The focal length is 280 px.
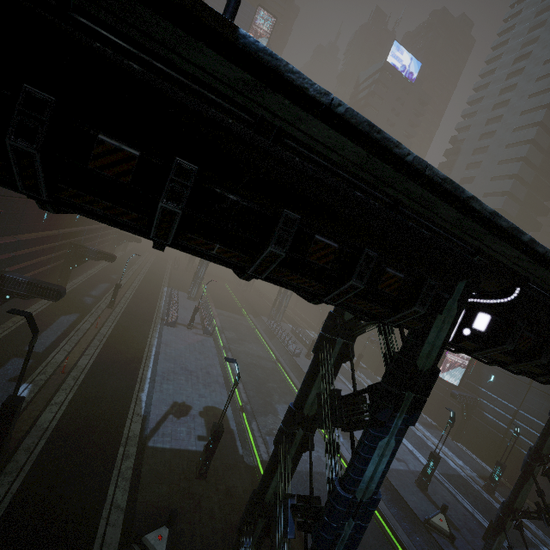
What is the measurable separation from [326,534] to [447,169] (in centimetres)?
6965

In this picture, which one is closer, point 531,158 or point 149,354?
point 149,354

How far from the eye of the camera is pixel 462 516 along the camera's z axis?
17.0 meters

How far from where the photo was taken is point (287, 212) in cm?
341

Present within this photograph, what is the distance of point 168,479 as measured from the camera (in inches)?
462

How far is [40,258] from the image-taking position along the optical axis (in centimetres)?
1953

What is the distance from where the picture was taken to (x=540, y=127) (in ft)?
151

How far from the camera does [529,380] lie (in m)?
24.4

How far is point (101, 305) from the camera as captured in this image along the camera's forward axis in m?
25.7

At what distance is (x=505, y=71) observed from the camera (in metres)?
53.3

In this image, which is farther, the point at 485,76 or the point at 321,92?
the point at 485,76

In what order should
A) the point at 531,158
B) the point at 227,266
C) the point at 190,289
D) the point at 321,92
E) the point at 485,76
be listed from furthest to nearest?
the point at 485,76 > the point at 531,158 > the point at 190,289 > the point at 227,266 > the point at 321,92

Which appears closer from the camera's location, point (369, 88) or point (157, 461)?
point (157, 461)

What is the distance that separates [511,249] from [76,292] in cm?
3164

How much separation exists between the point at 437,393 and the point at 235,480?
27.3 m

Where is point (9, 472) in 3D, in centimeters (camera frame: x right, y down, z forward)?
(-934, 695, 969)

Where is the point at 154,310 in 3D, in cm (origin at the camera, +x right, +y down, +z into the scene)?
(-1301, 384, 2964)

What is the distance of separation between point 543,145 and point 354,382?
6237cm

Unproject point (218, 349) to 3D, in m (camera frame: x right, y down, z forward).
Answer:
(-5.93, 7.83, 28.95)

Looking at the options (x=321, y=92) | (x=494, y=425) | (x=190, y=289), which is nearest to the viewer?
(x=321, y=92)

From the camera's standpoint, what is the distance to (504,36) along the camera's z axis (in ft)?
185

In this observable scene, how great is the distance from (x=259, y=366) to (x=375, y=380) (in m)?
17.3

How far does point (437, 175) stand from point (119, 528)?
44.6 feet
